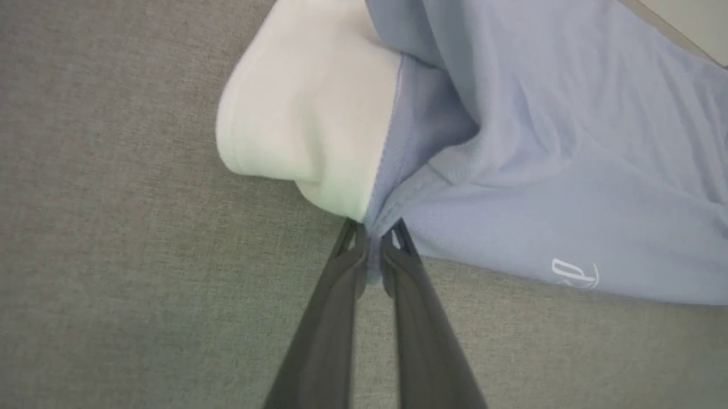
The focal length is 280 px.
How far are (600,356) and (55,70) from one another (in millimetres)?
344

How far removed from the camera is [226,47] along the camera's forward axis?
0.130 metres

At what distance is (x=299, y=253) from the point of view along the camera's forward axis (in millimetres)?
130

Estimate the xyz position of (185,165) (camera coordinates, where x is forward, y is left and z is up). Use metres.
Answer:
(0.119, 0.077, 0.013)

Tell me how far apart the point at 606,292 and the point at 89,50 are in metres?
0.331

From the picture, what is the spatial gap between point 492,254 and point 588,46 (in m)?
0.212

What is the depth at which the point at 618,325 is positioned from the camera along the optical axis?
7.55 inches

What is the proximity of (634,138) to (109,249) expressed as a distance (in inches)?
14.26

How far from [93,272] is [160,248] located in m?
0.026

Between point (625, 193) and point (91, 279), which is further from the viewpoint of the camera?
point (625, 193)

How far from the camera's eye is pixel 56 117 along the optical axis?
4.25 inches

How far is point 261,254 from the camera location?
125 mm

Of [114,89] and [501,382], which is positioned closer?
[114,89]

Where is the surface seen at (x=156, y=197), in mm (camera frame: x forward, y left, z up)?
(115, 86, -1)

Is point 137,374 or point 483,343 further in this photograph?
point 483,343

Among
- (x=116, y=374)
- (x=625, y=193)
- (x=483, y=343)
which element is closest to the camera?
(x=116, y=374)

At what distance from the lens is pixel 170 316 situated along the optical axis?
112 millimetres

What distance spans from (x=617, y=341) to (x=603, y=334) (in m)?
0.016

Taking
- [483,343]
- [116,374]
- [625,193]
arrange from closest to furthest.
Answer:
[116,374] → [483,343] → [625,193]

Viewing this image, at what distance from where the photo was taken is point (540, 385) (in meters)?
0.165

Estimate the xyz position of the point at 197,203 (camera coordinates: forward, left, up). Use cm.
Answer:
(11.9, 7.1, -0.4)

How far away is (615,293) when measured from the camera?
0.195m

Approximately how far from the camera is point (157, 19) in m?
0.123
